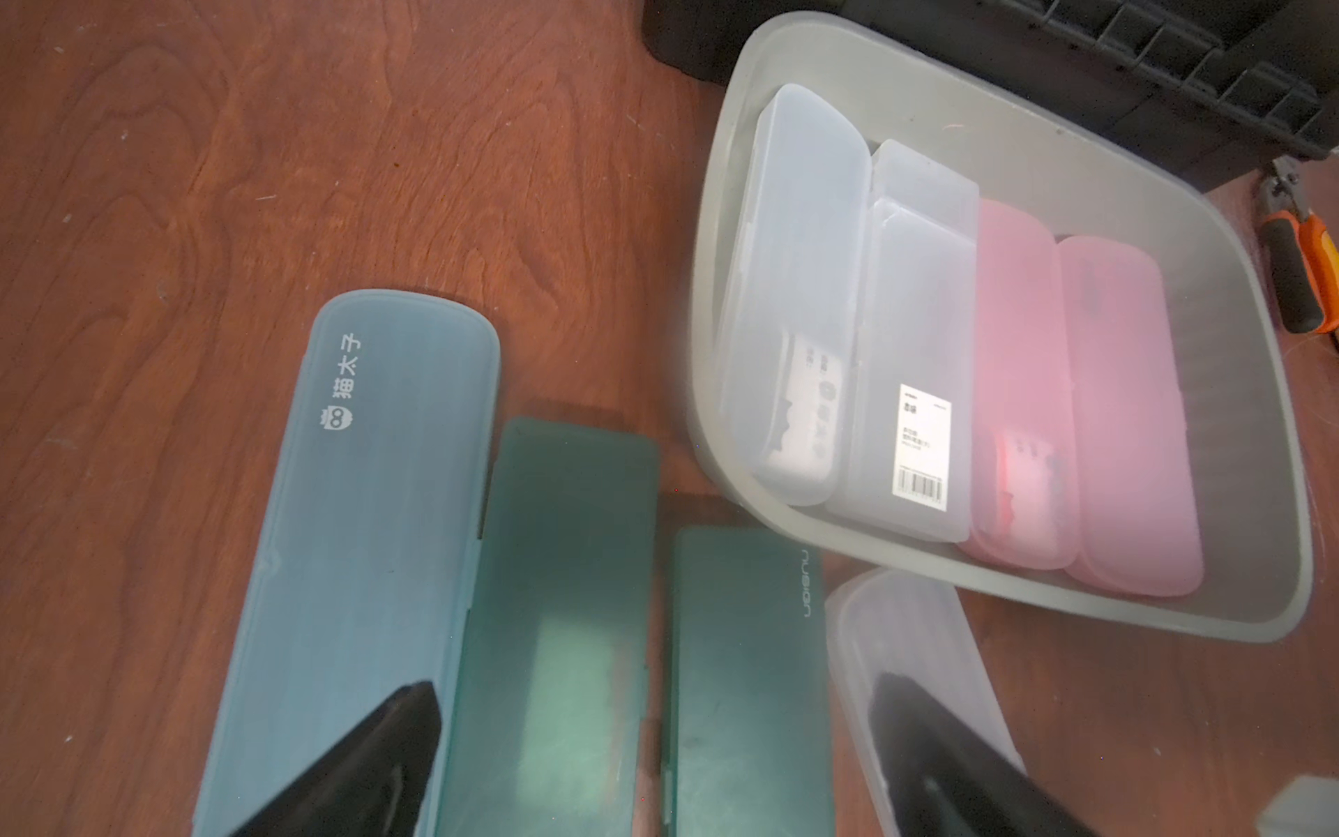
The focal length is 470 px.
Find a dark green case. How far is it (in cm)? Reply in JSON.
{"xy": [746, 688], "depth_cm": 19.3}
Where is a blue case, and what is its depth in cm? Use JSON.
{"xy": [376, 508], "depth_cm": 18.3}
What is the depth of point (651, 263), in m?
0.257
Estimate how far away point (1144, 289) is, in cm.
31.1
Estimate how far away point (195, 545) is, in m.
0.180
